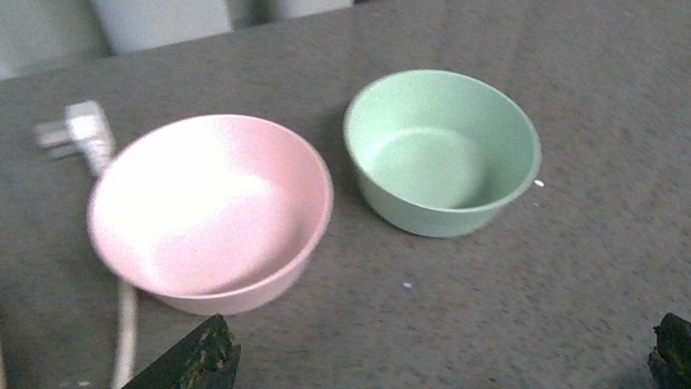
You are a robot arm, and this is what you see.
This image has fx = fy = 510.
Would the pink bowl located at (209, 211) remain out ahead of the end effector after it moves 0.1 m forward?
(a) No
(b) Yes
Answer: (b) Yes
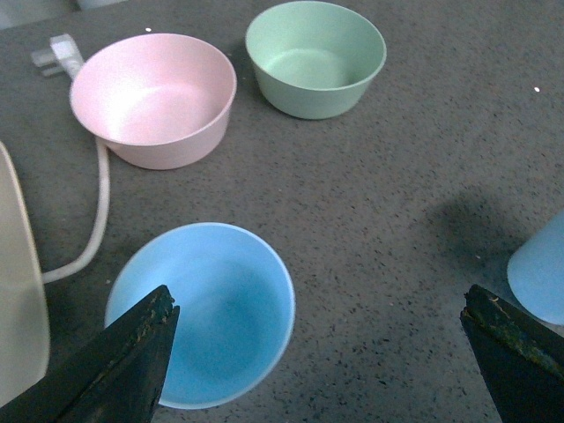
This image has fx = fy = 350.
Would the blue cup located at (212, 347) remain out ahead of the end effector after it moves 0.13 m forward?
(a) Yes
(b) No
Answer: (b) No
